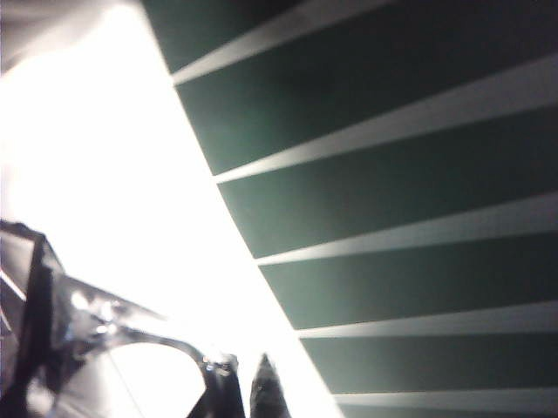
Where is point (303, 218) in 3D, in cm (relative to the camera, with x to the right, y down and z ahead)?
(1.5, 0.8, 29.2)

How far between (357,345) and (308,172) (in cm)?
15.6

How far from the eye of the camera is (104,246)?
0.276 metres

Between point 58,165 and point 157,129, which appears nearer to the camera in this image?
point 58,165

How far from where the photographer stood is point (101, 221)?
27.9 cm

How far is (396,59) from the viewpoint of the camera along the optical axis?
0.221 meters

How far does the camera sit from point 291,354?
1.146 ft

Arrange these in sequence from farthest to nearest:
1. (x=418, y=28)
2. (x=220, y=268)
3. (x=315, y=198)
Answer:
1. (x=220, y=268)
2. (x=315, y=198)
3. (x=418, y=28)

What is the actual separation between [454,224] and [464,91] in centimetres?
8.2

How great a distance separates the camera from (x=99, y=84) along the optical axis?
0.286 meters

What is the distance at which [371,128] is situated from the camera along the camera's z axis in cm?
24.4

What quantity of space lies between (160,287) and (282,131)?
0.154m

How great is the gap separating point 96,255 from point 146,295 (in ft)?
0.160

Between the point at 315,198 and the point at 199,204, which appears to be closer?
the point at 315,198

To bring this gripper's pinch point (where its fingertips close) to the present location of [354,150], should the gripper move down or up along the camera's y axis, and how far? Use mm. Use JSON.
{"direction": "up", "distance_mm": 74}

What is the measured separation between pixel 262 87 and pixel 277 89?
0.010 metres

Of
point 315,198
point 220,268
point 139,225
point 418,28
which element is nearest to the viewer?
point 418,28

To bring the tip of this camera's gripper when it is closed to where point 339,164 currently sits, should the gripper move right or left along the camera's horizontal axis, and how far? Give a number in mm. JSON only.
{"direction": "right", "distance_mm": 46}

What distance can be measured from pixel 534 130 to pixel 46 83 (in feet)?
0.975

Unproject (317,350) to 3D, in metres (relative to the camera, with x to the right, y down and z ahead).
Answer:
(0.030, 0.126, 0.350)

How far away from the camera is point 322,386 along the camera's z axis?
36.9 cm

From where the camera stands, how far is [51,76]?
26.6cm

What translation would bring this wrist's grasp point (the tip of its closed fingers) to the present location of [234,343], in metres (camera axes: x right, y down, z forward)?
(-0.035, 0.086, 0.263)

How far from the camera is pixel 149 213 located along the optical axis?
0.314 meters

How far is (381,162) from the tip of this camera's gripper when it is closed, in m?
0.183

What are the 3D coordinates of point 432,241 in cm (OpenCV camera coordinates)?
(9.8, 2.2, 26.3)

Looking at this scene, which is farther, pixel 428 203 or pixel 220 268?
pixel 220 268
